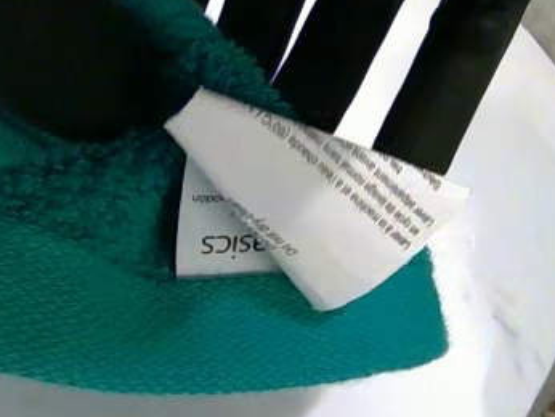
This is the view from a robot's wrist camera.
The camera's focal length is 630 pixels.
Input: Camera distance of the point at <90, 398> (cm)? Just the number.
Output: 15.6
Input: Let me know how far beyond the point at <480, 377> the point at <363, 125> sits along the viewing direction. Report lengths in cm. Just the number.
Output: 4.2
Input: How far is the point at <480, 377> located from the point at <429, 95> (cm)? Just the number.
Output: 17.2
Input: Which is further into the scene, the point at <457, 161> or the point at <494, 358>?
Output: point at <457, 161>
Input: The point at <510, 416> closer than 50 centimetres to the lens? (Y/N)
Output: Y
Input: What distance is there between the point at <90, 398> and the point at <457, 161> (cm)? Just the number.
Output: 25.9
